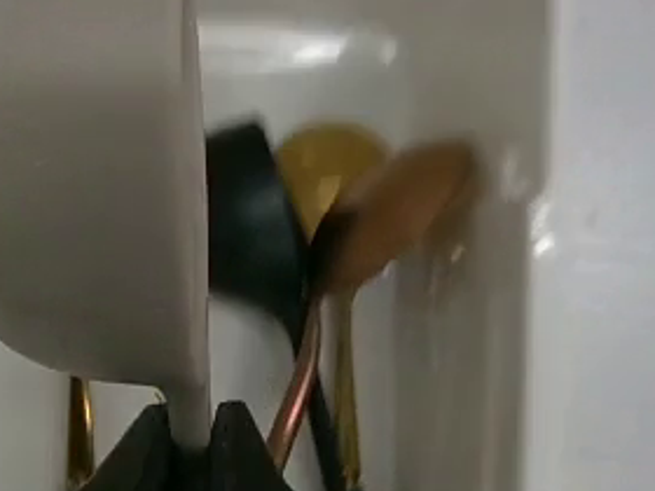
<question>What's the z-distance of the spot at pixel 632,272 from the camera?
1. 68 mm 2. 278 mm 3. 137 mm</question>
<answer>2</answer>
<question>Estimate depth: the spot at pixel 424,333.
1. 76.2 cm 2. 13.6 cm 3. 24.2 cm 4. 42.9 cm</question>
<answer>3</answer>
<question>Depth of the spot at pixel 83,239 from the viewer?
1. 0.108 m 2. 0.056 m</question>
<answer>1</answer>
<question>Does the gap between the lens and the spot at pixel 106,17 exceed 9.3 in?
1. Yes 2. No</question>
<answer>2</answer>
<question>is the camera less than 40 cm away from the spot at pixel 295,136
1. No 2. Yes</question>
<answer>2</answer>
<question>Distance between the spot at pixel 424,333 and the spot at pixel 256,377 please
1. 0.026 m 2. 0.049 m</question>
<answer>2</answer>
